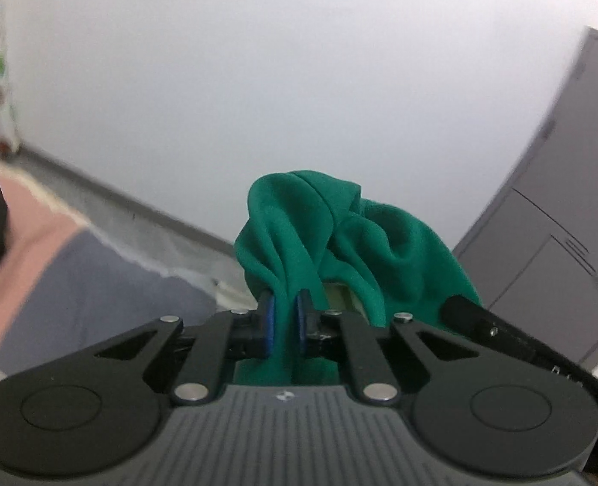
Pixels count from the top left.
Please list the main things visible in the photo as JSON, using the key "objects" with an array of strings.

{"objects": ["black gripper", "green fabric", "pink and grey fabric", "white wall", "grey panelled surface"]}

Need depth of the point at pixel x=73, y=279 from the camera. (in cm) A rough figure will do. Format: JSON

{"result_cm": 20}

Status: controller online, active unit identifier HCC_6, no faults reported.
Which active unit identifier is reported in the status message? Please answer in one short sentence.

The active unit identifier is HCC_6.

How far does pixel x=174, y=166 lie from the point of view of this shot? (in cm) A rough figure will do. Format: JSON

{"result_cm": 104}

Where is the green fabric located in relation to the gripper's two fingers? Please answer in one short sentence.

The green fabric is between and beyond the gripper's two fingers.

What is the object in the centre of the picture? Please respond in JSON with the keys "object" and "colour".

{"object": "bunched piece of fabric", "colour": "green"}

how far away is pixel x=492, y=73 from the camera in this shot
(in cm) A rough figure will do. Format: JSON

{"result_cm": 96}

Need the farther of pixel x=77, y=286 and pixel x=123, y=184 from the camera. Format: JSON

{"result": "pixel x=123, y=184"}

